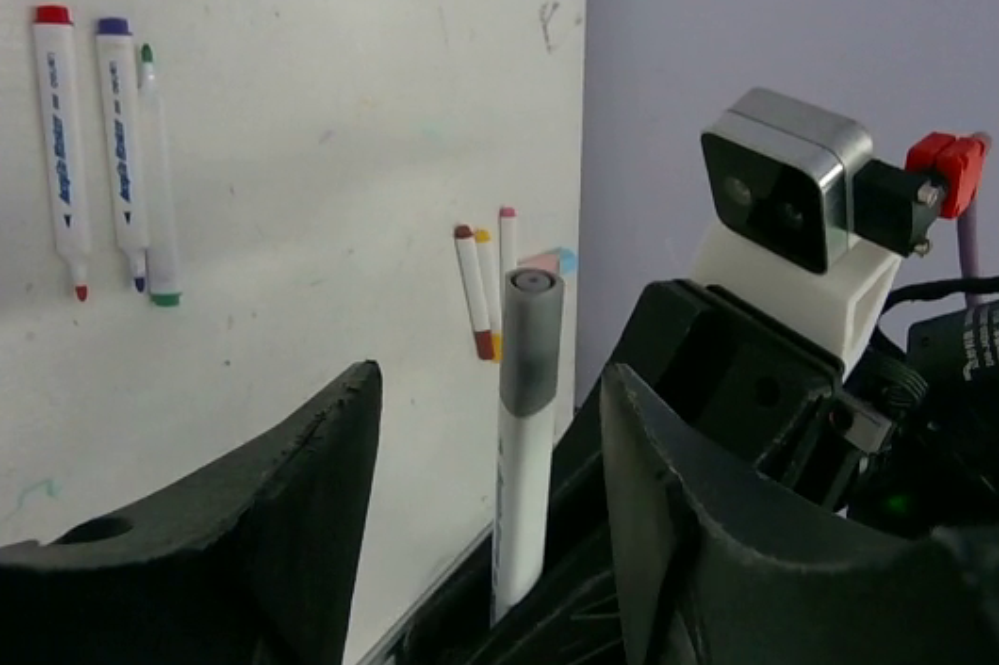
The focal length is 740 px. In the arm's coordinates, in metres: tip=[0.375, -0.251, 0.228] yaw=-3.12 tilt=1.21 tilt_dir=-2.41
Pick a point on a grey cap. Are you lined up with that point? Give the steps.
Grey cap: pixel (532, 287)
Going straight down, the gripper lands at: (501, 366)
Offset right in the image: about -0.001 m
Offset up in the image: about 0.018 m
Image right, in the arm's axes = (cos(yaw), sin(yaw)) = (cos(-3.12), sin(-3.12)) = (-1.000, -0.022)
Image up, in the arm's axes = (-sin(yaw), cos(yaw)) = (0.022, -1.000)
Move = offset right * image right + offset up * image up = -0.001 * (-1.000, -0.022) + 0.018 * (0.022, -1.000) = (0.001, -0.018) m
Goal = tip + move = (0.375, -0.251) + (0.001, -0.018) = (0.376, -0.269) m
Distance to move = sqrt(0.001^2 + (-0.018)^2) = 0.018 m
Lined up (within 0.02 m)? 0.018 < 0.02, so yes
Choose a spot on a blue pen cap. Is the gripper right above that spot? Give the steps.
Blue pen cap: pixel (112, 23)
Going straight down, the gripper lands at: (501, 366)
Offset right in the image: about 0.070 m (measured parallel to the ground, though from here the point appears left of the landing spot)
Offset up in the image: about 0.084 m
Image right, in the arm's axes = (cos(yaw), sin(yaw)) = (cos(-3.12), sin(-3.12)) = (-1.000, -0.022)
Image up, in the arm's axes = (-sin(yaw), cos(yaw)) = (0.022, -1.000)
Move = offset right * image right + offset up * image up = 0.070 * (-1.000, -0.022) + 0.084 * (0.022, -1.000) = (-0.068, -0.086) m
Goal = tip + move = (0.375, -0.251) + (-0.068, -0.086) = (0.307, -0.337) m
Distance to move = sqrt((-0.068)^2 + (-0.086)^2) = 0.110 m
Lined up (within 0.02 m)? 0.110 >= 0.02, so no
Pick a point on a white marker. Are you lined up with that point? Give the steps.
White marker: pixel (53, 27)
Going straight down, the gripper lands at: (501, 366)
Offset right in the image: about 0.045 m (measured parallel to the ground, though from here the point appears left of the landing spot)
Offset up in the image: about 0.079 m
Image right, in the arm's axes = (cos(yaw), sin(yaw)) = (cos(-3.12), sin(-3.12)) = (-1.000, -0.022)
Image up, in the arm's axes = (-sin(yaw), cos(yaw)) = (0.022, -1.000)
Move = offset right * image right + offset up * image up = 0.045 * (-1.000, -0.022) + 0.079 * (0.022, -1.000) = (-0.043, -0.080) m
Goal = tip + move = (0.375, -0.251) + (-0.043, -0.080) = (0.332, -0.331) m
Distance to move = sqrt((-0.043)^2 + (-0.080)^2) = 0.091 m
Lined up (within 0.02 m)? 0.091 >= 0.02, so no
